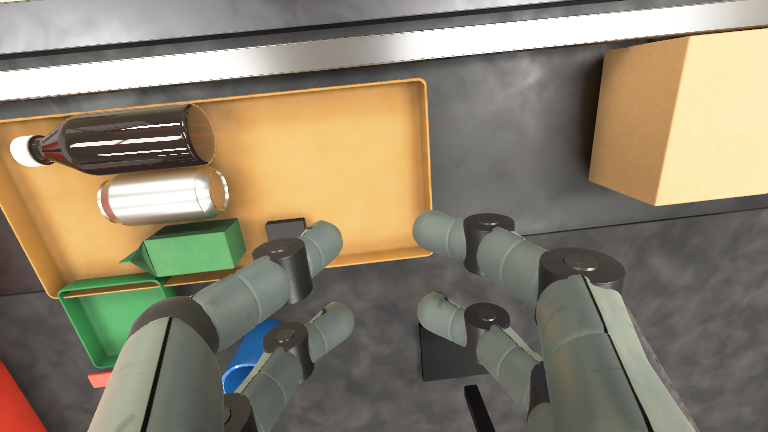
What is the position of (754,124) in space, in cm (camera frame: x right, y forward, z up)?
(36.2, 32.3, 8.9)

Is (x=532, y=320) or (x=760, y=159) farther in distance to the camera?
(x=532, y=320)

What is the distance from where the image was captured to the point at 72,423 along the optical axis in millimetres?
532

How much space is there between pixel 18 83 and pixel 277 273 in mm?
430

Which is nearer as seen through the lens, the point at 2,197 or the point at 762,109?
the point at 762,109

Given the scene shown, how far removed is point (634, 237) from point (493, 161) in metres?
0.247

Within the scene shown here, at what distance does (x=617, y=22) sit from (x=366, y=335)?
49.8cm

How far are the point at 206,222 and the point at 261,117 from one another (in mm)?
153

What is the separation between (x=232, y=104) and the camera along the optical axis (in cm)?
38.4

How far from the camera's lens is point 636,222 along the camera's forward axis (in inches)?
18.68

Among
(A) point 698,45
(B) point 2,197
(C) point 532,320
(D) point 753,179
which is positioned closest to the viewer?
(A) point 698,45

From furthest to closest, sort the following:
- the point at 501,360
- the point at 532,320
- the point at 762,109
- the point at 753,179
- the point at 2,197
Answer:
the point at 532,320 > the point at 2,197 > the point at 753,179 > the point at 762,109 > the point at 501,360

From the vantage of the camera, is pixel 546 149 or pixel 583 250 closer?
pixel 583 250

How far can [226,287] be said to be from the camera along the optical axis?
0.275 ft

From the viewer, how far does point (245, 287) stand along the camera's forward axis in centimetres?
8.6

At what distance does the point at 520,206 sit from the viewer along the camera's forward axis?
17.98 inches

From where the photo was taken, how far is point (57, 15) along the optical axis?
32.5cm

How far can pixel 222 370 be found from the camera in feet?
1.687

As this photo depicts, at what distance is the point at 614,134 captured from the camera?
15.43 inches

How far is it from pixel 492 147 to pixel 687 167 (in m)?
0.194

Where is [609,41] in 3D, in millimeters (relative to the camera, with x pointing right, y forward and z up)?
(238, 349, 184)

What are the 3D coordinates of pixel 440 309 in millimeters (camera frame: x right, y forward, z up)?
(22, 129, -36)

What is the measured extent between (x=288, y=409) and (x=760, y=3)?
2.634 ft
